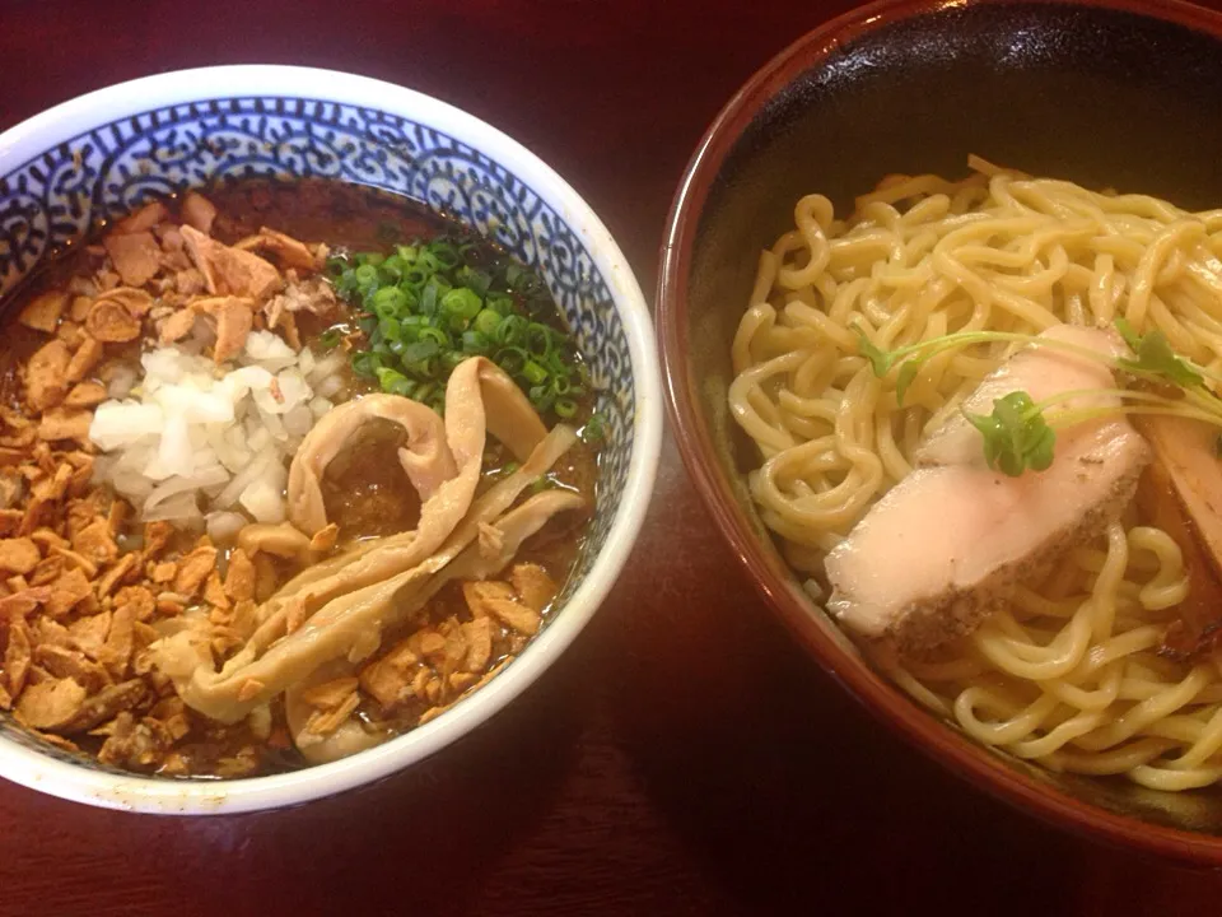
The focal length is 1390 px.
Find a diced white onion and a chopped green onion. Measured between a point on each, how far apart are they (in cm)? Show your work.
Diced white onion: at (209, 429), depth ≈ 27.2 cm
Chopped green onion: at (457, 322), depth ≈ 28.1 cm
Difference across the image ≈ 5.2 cm
Depth difference = 28.1 − 27.2 = 0.9 cm
Straight-line distance = √(difference across the image² + depth difference²) = √(5.2² + 0.9²) = 5.3 cm
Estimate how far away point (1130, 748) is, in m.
0.24
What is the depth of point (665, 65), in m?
0.32
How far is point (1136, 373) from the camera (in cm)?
24.3
